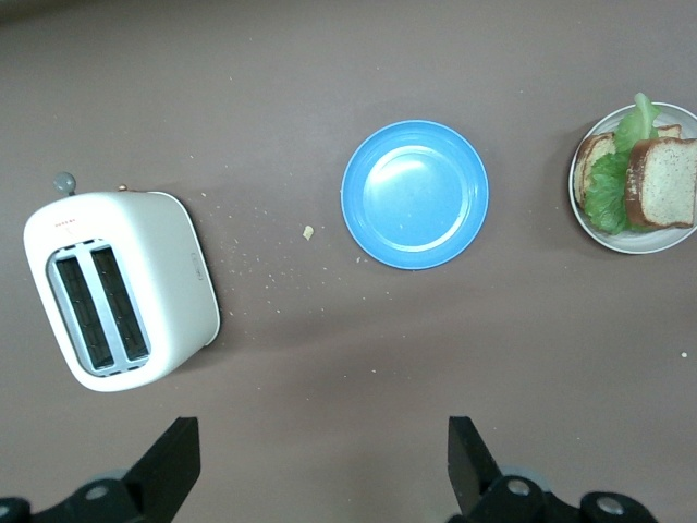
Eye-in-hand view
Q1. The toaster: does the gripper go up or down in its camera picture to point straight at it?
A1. up

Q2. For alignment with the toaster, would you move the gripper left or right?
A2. left

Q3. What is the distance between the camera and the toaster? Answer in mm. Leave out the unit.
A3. 470

